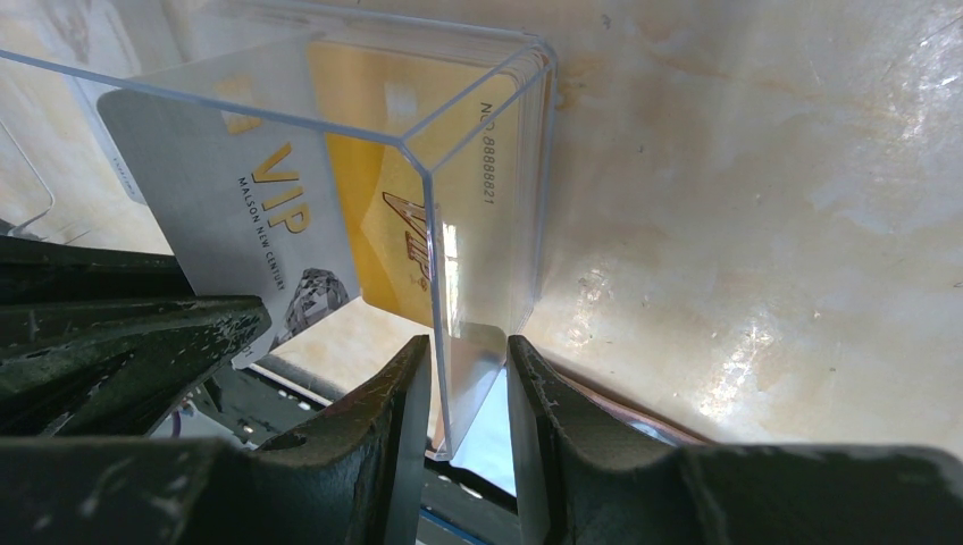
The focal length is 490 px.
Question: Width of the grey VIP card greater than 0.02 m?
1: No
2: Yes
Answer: 2: Yes

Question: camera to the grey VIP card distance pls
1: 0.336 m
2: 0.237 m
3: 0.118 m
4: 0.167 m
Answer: 3: 0.118 m

